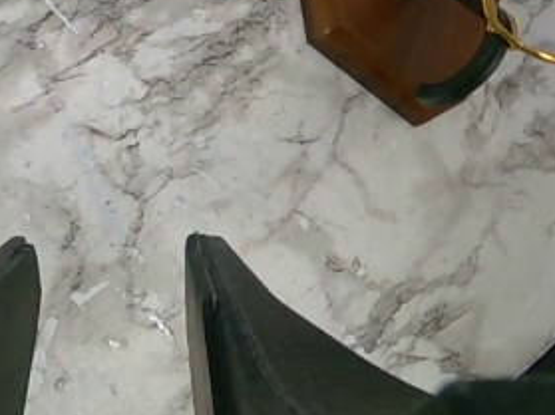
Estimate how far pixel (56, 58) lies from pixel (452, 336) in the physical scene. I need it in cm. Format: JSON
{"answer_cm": 27.9}
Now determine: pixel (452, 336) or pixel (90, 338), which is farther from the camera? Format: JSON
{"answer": "pixel (452, 336)"}
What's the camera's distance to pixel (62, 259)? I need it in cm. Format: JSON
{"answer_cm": 34.2}
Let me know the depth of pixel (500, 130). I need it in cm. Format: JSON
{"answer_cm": 52.6}
